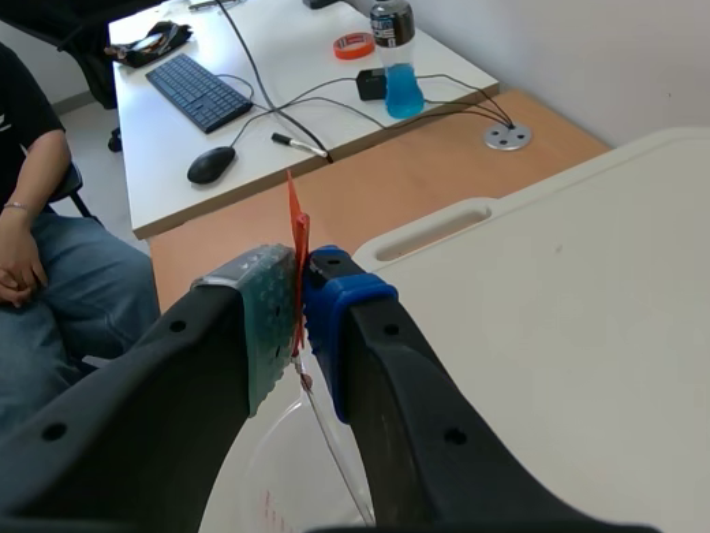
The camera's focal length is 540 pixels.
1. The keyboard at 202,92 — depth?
About 1.153 m
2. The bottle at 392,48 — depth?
About 0.862 m
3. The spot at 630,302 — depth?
About 0.350 m
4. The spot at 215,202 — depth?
About 0.899 m
